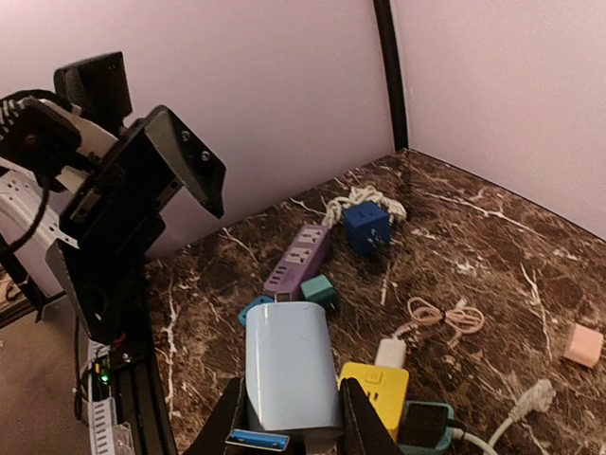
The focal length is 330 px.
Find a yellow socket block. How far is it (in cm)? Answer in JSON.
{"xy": [383, 384], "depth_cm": 24.4}
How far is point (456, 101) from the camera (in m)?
0.622
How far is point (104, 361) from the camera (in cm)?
43.1
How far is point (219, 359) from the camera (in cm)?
40.8
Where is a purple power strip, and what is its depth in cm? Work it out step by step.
Location: (299, 263)
Endpoints: (285, 253), (314, 272)
Apparent size = √((314 − 285)² + (272 − 253)²) = 35 px
Actual size ≈ 5.6 cm
Distance = focal length × actual size ÷ apparent size = 330 × 5.6 ÷ 35 = 52.8 cm
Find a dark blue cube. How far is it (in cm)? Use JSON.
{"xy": [365, 220], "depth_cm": 49.0}
